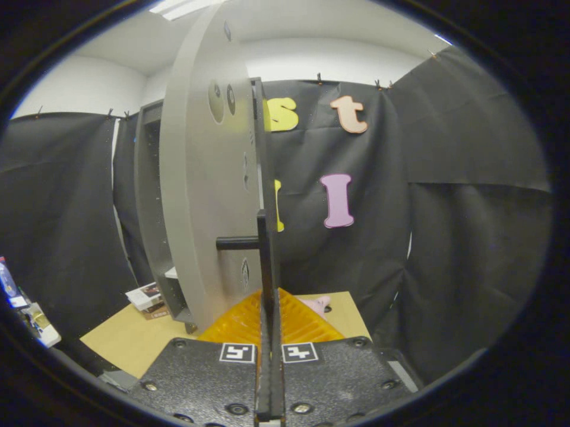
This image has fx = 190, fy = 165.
**Question:** Let me know the depth of the pink shoe near [319, 305]. Answer in cm. Round it. Digits only.
**Answer:** 75

**Question:** quick check: point [321, 263] or point [149, 126] closer to cam?
**Answer:** point [149, 126]

**Question:** I want to know how far point [114, 222] is from the camera. Answer in cm. Round it. Digits only.
**Answer:** 88

**Question:** distance from camera to point [290, 141] (cm)? Round it. Digits only.
**Answer:** 92

**Question:** Camera-to-point [350, 158] range (cm)? Round it. Digits only.
**Answer:** 92

